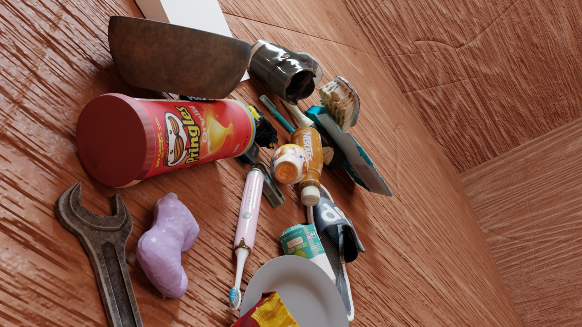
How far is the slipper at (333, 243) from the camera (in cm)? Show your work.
Edge pixels: (308, 207), (353, 320)
Physical size parallel to the image plane ≈ 20.6 cm
Size in the image = √((353 − 308)² + (320 − 207)²) = 122 px
Focal length ≈ 420 px
Distance = focal length × physical size ÷ size in the image = 420 × 20.6 ÷ 122 = 70.9 cm
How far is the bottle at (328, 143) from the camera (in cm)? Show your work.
Edge pixels: (283, 100), (331, 168)
Physical size parallel to the image plane ≈ 17.9 cm
Size in the image = √((331 − 283)² + (168 − 100)²) = 83 px
Distance = focal length × physical size ÷ size in the image = 420 × 17.9 ÷ 83 = 90.6 cm
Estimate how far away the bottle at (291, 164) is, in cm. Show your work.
Edge pixels: (290, 143), (290, 184)
Physical size parallel to the image plane ≈ 6.6 cm
Size in the image = 184 − 143 = 41 px
Distance = focal length × physical size ÷ size in the image = 420 × 6.6 ÷ 41 = 67.6 cm
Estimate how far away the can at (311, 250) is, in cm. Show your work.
Edge pixels: (310, 223), (335, 283)
Physical size parallel to the image plane ≈ 9.3 cm
Size in the image = √((335 − 310)² + (283 − 223)²) = 65 px
Distance = focal length × physical size ÷ size in the image = 420 × 9.3 ÷ 65 = 60.1 cm
